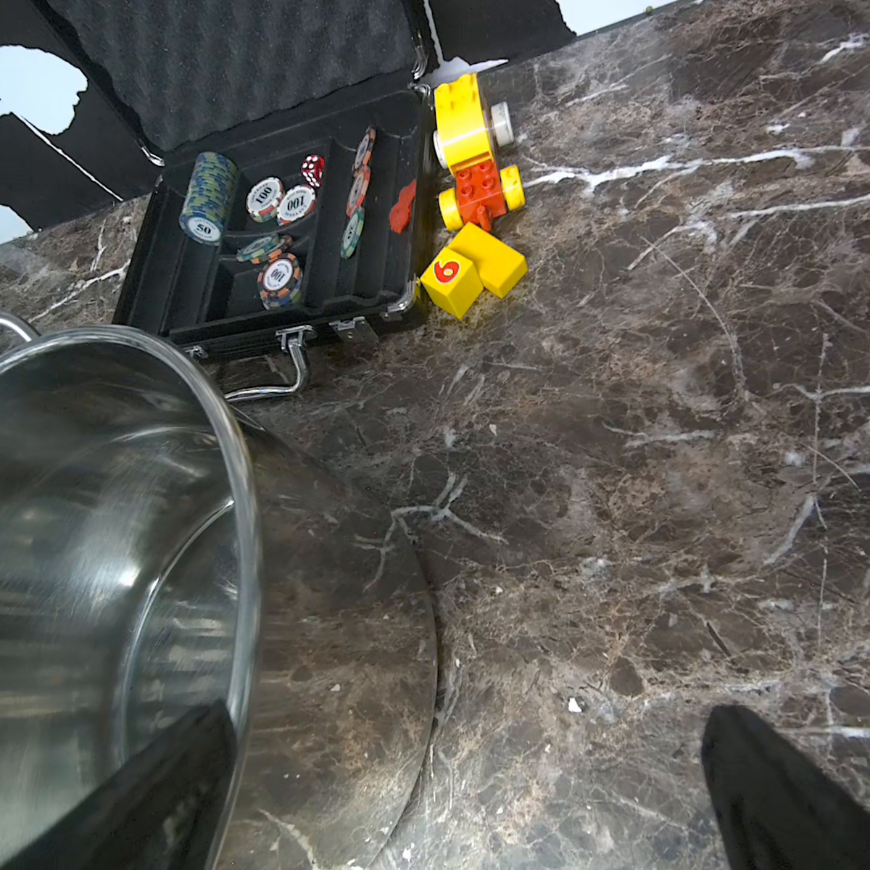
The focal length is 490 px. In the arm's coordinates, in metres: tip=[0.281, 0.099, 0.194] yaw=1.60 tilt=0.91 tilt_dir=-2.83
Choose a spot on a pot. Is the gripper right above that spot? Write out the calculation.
Pot: at (93, 560)
Going straight down, the gripper lands at: (582, 690)
Offset right in the image ~ -0.289 m
Offset up in the image ~ 0.065 m
Image right, in the arm's axes = (cos(yaw), sin(yaw)) = (cos(1.60), sin(1.60)) = (-0.029, 1.000)
Image up, in the arm's axes = (-sin(yaw), cos(yaw)) = (-1.000, -0.029)
Move = offset right * image right + offset up * image up = -0.289 * (-0.029, 1.000) + 0.065 * (-1.000, -0.029) = (-0.057, -0.291) m
New position = tip + move = (0.281, 0.099) + (-0.057, -0.291) = (0.224, -0.192) m
Length of the move = sqrt((-0.057)**2 + (-0.291)**2) = 0.297 m
Lined up (within 0.02 m)? 0.297 >= 0.02, so no
